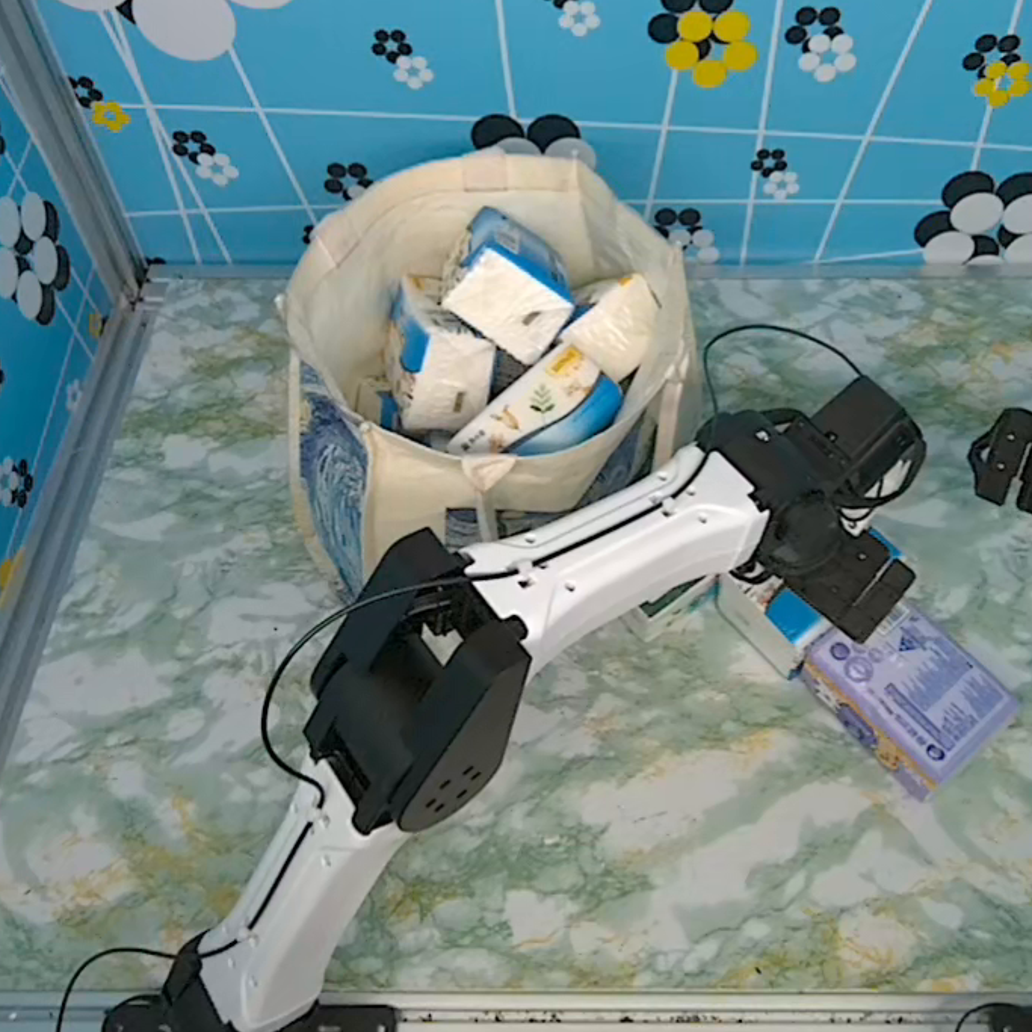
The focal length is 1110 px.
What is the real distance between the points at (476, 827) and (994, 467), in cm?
47.3
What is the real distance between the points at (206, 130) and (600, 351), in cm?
52.3
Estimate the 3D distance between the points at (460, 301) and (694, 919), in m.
0.492
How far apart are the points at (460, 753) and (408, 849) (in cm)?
38.8
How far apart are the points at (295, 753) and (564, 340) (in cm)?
39.6
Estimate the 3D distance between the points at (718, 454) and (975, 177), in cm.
67.3
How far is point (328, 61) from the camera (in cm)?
107.0
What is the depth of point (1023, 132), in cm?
112.8
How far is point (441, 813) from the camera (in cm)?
56.4
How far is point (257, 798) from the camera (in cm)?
87.2
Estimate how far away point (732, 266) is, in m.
1.277
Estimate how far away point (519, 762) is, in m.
0.892
